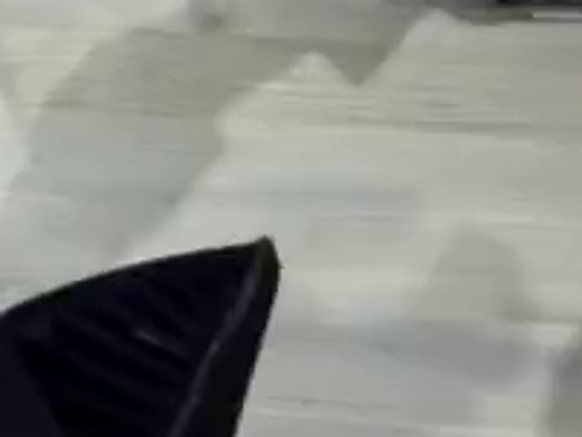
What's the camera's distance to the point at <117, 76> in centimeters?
59
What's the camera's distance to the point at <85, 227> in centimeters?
59
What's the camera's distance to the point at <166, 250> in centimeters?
57
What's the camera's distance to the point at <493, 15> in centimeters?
53
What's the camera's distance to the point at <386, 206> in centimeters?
53
